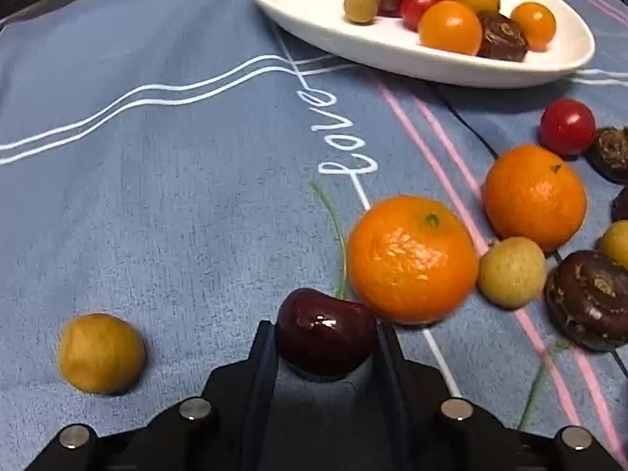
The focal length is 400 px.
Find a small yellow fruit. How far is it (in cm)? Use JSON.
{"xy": [512, 269], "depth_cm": 12.2}
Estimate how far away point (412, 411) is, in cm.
8.0
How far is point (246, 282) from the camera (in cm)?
13.7
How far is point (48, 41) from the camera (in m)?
0.255
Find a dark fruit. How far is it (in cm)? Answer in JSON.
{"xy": [323, 337], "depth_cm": 10.6}
